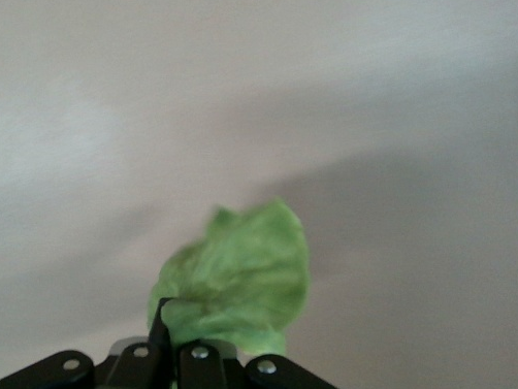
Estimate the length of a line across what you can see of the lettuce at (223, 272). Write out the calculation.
Real span ≈ 5.9 cm
Endpoints: (164, 265), (308, 282)
Span in pixels = √((308 − 164)² + (282 − 265)²) = 145 px
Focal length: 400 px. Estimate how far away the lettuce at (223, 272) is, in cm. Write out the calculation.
Distance = focal length × real span / span in pixels = 400 × 5.9 / 145 = 16.3 cm
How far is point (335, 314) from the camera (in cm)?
25.4
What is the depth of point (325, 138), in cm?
23.7
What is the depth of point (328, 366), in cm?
25.9
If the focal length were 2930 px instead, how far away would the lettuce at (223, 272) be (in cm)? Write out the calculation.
Distance = focal length × real span / span in pixels = 2930 × 5.9 / 145 = 119.2 cm
